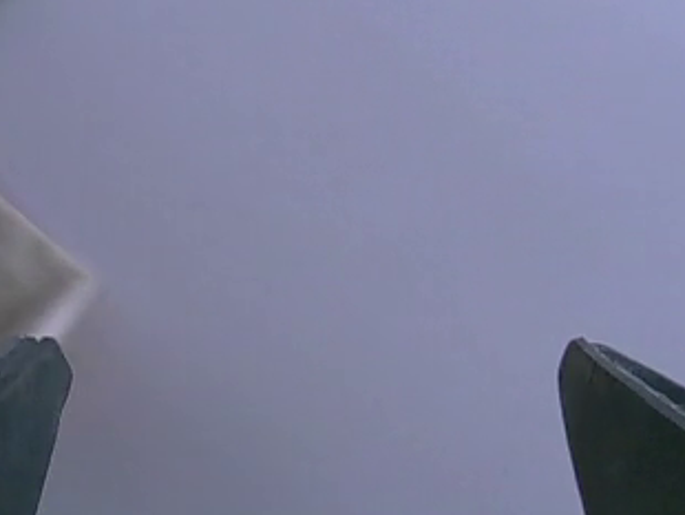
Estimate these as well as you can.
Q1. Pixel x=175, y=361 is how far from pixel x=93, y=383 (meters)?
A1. Just about 0.077 m.

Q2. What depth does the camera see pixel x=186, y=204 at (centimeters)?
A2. The camera is 72.0 cm from pixel x=186, y=204.

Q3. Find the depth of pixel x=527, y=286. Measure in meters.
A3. It's roughly 0.698 m from the lens.

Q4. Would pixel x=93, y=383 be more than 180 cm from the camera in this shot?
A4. No

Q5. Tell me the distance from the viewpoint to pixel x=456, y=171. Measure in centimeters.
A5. 69.0 cm.

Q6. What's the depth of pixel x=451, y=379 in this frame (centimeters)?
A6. I'd say 71.9 cm.

